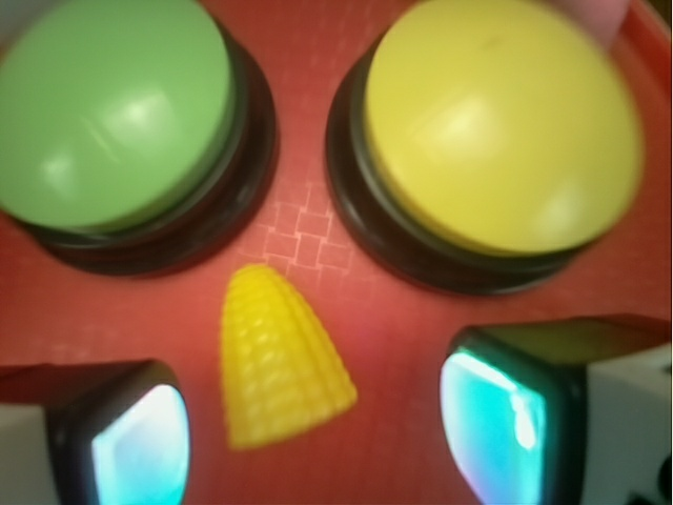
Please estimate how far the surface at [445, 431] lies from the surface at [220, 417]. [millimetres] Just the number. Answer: 66
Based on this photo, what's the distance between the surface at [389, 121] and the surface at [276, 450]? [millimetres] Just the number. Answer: 93
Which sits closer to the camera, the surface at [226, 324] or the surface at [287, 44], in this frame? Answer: surface at [226, 324]
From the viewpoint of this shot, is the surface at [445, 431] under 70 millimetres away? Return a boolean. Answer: False
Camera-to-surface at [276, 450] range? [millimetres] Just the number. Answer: 98
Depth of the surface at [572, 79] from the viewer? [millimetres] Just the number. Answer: 76
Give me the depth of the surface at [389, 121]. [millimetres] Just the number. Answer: 77
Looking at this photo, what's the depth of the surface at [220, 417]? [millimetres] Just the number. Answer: 99
